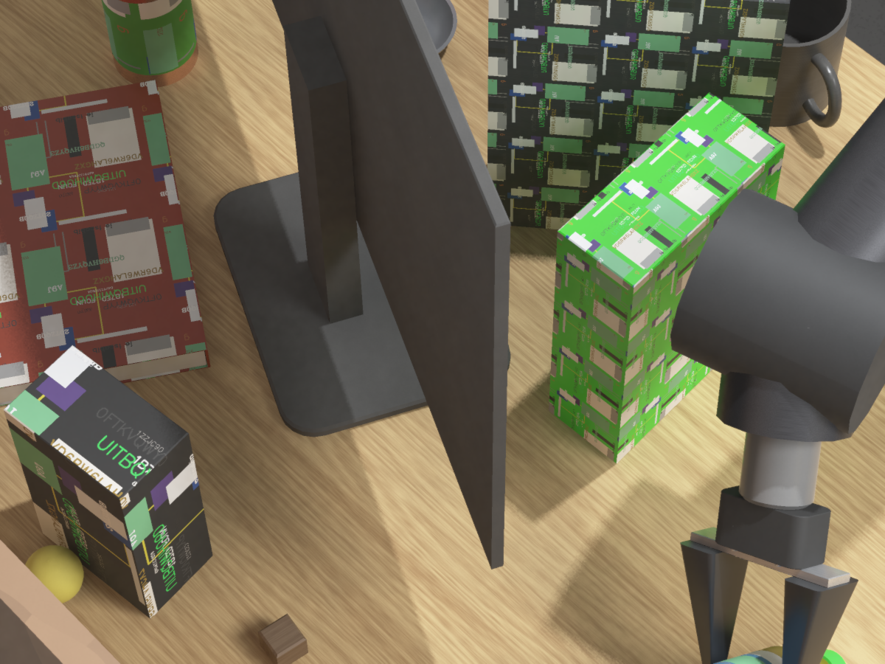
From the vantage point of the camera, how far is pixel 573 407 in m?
1.695

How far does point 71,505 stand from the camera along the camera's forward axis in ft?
5.195

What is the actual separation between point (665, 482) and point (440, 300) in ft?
1.084

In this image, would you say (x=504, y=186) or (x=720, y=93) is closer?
(x=720, y=93)

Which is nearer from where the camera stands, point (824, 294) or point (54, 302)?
point (824, 294)

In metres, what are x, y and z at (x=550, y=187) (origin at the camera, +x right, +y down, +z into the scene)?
(0.078, -0.104, 1.767)

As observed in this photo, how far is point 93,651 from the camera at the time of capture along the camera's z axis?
119.0cm

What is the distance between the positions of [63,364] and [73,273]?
22.1 cm

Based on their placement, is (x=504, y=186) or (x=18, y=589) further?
(x=504, y=186)

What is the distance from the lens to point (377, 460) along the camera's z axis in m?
1.709

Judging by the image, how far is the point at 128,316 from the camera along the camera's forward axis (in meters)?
1.747

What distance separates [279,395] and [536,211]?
0.237m

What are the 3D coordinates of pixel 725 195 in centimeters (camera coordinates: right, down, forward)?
(17.9, -8.6, 155.3)

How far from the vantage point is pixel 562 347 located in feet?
5.396

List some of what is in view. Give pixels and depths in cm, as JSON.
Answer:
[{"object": "ball", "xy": [57, 570], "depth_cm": 162.4}, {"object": "box", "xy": [111, 480], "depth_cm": 151.1}]

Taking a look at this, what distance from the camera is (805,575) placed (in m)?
1.468

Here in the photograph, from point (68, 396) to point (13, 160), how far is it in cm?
33.5

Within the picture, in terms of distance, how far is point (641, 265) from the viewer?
5.004 feet
